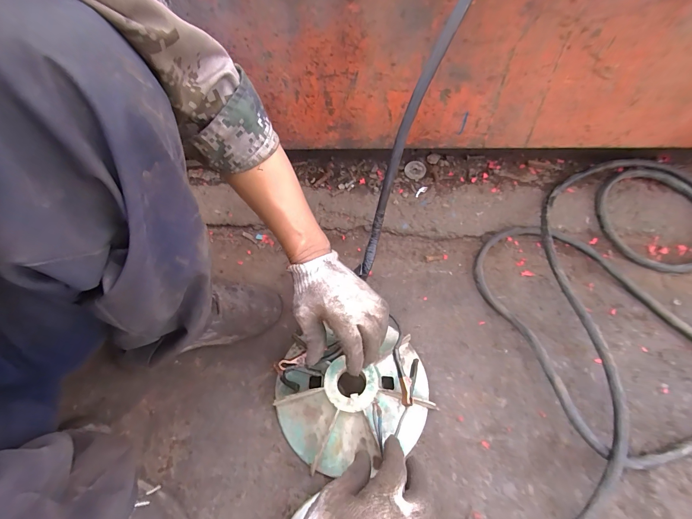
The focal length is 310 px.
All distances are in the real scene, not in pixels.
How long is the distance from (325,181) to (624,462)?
0.64m

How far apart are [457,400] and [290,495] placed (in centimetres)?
27.4

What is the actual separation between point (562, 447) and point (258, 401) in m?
0.45

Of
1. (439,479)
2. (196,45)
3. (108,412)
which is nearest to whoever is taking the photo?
(196,45)

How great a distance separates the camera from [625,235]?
58.2 centimetres

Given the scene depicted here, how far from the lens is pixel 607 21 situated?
0.34m

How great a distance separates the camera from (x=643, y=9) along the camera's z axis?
1.093 feet

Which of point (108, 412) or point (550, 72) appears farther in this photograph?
point (108, 412)

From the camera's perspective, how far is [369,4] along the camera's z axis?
0.35 meters

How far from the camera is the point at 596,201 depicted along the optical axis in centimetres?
58.6

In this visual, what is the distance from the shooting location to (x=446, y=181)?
24.84 inches

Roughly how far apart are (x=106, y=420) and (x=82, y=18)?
522 mm

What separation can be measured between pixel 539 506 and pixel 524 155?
597mm

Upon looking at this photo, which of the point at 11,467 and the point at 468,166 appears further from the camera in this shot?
the point at 468,166

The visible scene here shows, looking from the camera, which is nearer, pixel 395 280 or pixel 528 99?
pixel 528 99

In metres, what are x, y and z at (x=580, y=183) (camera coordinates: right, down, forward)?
(0.459, -0.149, 0.602)

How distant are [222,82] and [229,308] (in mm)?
341

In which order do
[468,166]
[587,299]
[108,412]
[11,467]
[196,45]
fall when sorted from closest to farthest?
[11,467] → [196,45] → [108,412] → [587,299] → [468,166]

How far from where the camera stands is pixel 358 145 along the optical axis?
1.706 ft

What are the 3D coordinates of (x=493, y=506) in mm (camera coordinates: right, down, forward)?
(196, 328, 407)

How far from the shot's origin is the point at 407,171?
649mm

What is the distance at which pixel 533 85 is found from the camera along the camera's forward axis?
0.41 meters

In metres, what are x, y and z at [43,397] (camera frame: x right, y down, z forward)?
(-0.319, 0.146, 0.324)
